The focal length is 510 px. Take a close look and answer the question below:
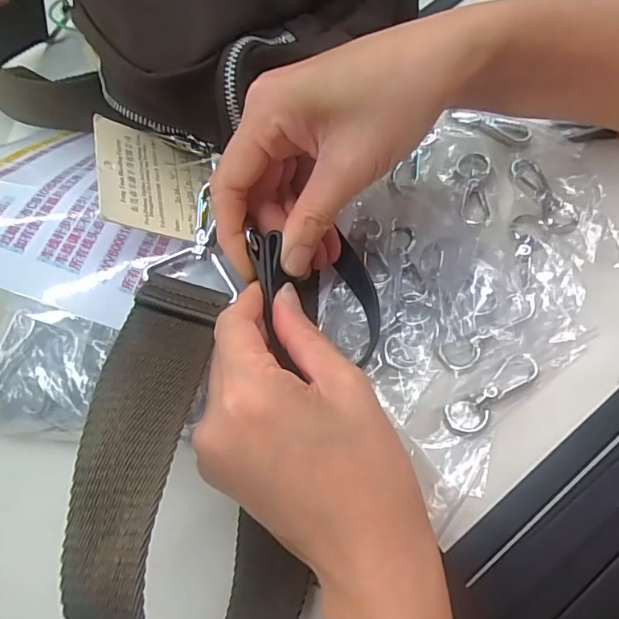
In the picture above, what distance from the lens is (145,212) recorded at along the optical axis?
0.817 ft

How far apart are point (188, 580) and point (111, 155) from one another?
21.1cm

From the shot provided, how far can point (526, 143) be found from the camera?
1.107ft

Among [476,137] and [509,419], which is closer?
[509,419]

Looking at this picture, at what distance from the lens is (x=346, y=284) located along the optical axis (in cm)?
28.9

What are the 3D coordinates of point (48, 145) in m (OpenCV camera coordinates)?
(-0.158, -0.099, 0.309)

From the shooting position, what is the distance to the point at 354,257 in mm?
285

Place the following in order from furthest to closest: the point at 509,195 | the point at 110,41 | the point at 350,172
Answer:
the point at 509,195 > the point at 110,41 > the point at 350,172

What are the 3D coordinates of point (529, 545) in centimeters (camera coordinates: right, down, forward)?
(10.2, 10.9, 23.7)

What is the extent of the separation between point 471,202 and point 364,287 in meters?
0.095

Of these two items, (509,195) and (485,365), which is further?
(509,195)

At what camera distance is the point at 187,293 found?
0.244 meters

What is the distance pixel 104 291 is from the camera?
0.246 meters

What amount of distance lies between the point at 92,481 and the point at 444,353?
0.183 m

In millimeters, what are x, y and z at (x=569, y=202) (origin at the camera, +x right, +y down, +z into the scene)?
(160, -66, 316)

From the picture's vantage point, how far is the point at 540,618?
0.731ft

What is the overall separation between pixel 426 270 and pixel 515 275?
0.050 m

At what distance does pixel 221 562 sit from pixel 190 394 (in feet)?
0.328

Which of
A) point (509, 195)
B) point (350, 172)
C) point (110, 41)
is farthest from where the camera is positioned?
point (509, 195)

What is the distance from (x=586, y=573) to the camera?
231 mm

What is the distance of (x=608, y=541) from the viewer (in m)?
0.236

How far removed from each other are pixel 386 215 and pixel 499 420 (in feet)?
0.449

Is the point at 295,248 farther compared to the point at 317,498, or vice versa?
the point at 295,248
